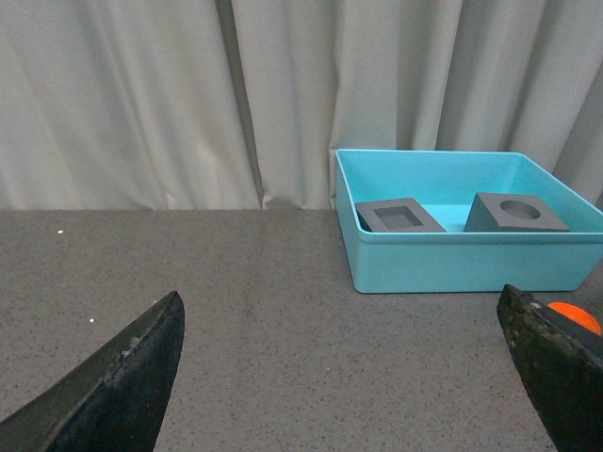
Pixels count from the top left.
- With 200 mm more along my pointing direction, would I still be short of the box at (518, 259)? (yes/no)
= yes
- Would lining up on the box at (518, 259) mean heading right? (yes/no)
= yes
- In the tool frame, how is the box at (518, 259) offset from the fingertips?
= 253 mm to the right; 187 mm down; 294 mm forward
